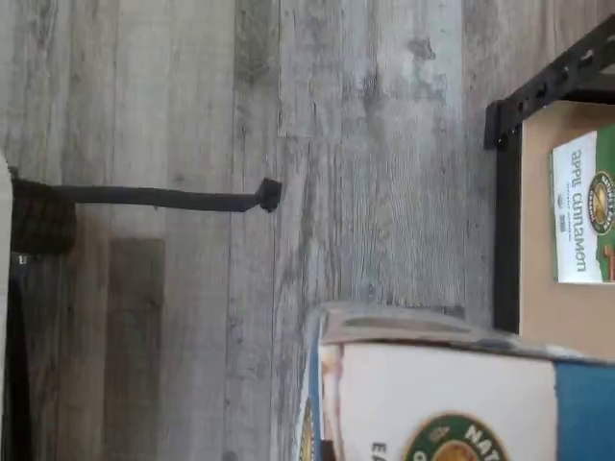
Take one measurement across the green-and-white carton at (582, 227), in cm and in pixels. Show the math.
Physical size ≈ 12.2 cm
Opposite edges: (582, 135), (582, 282)
Size in the image = 282 - 135 = 147 px
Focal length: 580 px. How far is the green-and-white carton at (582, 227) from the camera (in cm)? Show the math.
Distance from the camera = focal length × physical size / size in the image = 580 × 12.2 / 147 = 48.1 cm
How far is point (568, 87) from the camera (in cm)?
45.5
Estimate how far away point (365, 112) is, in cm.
62.4
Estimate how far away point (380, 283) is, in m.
0.608
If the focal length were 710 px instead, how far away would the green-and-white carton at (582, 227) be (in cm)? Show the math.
Distance from the camera = focal length × physical size / size in the image = 710 × 12.2 / 147 = 58.9 cm
